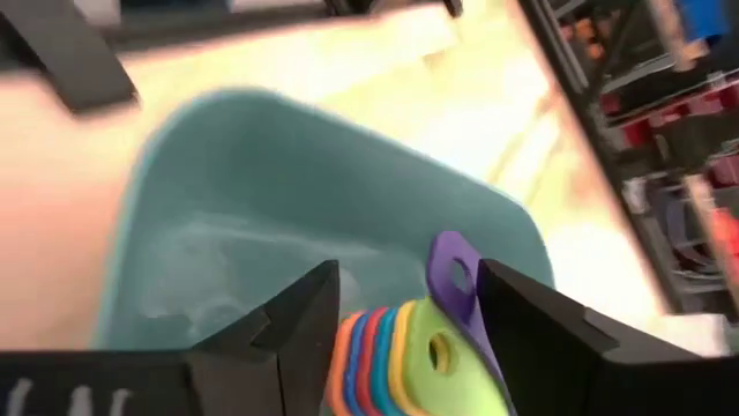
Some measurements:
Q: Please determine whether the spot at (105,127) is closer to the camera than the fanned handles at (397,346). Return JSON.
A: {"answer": false}
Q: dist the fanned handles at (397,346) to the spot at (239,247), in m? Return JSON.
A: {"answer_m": 0.090}
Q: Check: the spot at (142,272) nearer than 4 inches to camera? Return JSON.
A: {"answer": false}
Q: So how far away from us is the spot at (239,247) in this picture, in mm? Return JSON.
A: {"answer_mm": 161}
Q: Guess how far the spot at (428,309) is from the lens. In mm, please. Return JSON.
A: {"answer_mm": 104}
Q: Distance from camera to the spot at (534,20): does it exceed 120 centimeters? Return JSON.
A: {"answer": false}
